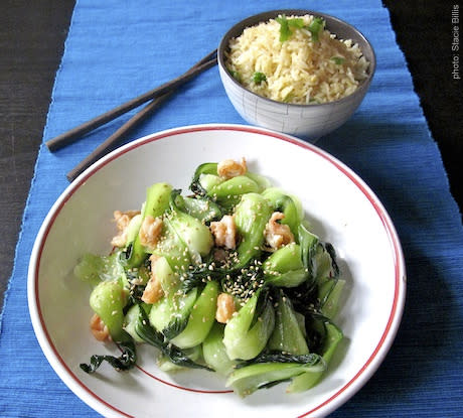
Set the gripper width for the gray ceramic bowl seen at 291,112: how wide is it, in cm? Around 11 cm, I'd say.
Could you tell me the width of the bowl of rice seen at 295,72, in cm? The bowl of rice seen at 295,72: about 12 cm.
